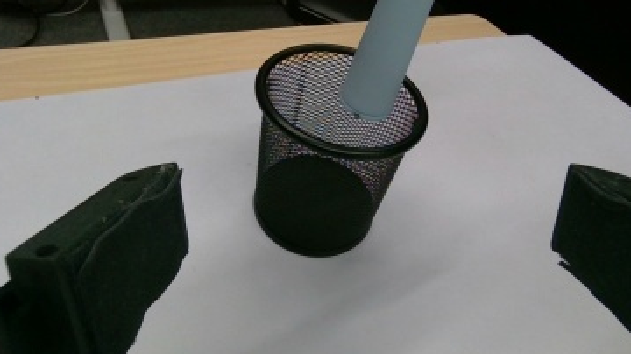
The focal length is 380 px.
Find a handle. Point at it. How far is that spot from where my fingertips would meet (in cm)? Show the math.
Where the fingertips would meet: at (379, 183), depth ≈ 11.2 cm
Handle: at (391, 41), depth ≈ 17.2 cm
Ahead = object depth - fingertip depth = 17.2 - 11.2 = 6.0 cm
Right of the fingertips ≈ 1.1 cm
Down from the fingertips ≈ -6.4 cm
Total distance = √(ahead² + right² + down²) = √(6.0² + 1.1² + (-6.4)²) = 8.8 cm
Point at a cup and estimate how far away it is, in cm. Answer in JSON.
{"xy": [339, 169], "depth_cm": 18.2}
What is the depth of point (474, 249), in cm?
27.5
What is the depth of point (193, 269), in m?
0.22
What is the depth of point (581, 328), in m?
0.25
